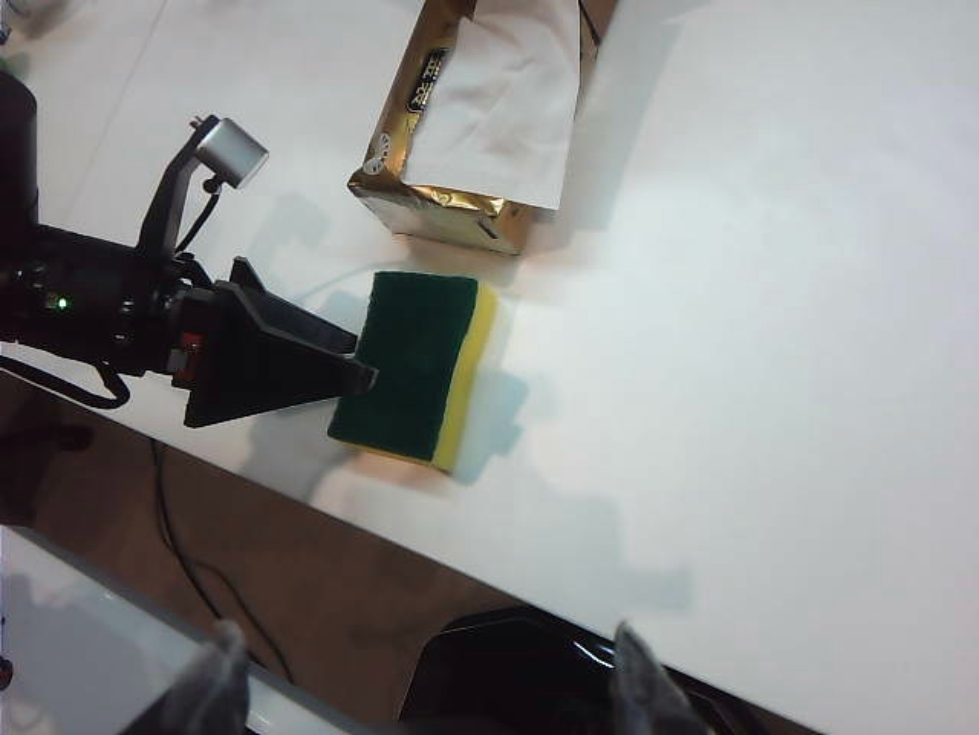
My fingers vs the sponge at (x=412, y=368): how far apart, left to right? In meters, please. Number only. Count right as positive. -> -0.044
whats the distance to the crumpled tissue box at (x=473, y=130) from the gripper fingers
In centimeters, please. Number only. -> 31.9
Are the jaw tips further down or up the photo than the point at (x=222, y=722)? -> up
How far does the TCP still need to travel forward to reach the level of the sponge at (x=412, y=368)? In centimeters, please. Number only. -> 26.1
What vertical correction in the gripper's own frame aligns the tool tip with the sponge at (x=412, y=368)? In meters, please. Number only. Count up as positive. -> -0.119
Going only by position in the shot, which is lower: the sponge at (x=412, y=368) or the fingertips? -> the fingertips
